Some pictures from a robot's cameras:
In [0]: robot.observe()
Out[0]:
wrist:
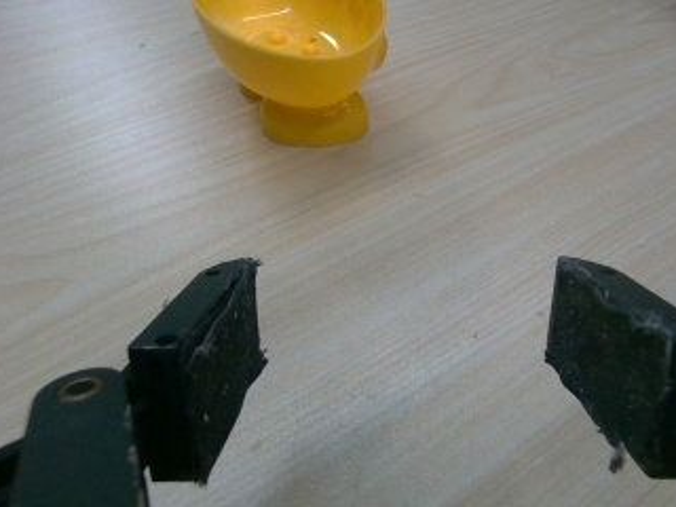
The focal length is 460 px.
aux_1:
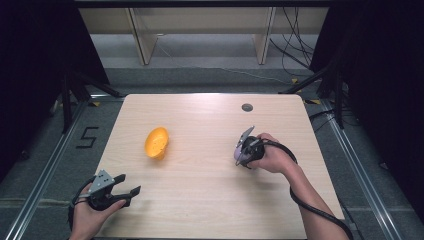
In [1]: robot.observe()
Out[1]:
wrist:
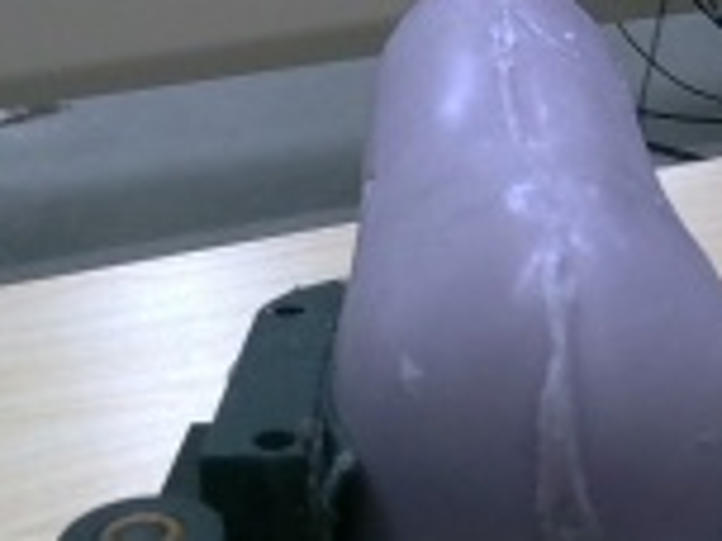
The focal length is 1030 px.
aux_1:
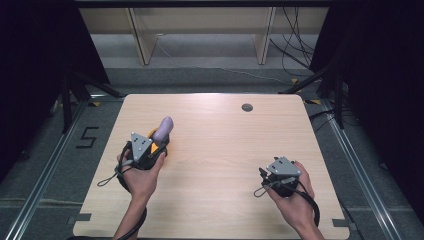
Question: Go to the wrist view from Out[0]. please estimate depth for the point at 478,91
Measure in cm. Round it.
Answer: 24 cm

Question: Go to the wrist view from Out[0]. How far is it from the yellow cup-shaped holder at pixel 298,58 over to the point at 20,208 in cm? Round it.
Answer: 13 cm

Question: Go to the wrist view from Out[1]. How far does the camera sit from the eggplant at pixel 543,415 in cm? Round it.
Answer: 7 cm

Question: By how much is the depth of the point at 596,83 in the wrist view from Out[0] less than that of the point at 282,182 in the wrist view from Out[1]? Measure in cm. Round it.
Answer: 194 cm

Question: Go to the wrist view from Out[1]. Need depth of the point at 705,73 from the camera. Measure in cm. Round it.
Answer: 187 cm

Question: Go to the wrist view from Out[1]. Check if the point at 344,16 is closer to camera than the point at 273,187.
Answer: yes

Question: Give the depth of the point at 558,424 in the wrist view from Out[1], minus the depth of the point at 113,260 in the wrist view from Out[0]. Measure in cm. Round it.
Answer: -11 cm

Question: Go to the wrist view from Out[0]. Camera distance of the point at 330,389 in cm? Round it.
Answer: 14 cm

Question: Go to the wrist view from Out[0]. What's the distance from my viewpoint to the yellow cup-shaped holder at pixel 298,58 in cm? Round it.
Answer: 16 cm

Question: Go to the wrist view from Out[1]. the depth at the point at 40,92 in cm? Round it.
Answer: 166 cm

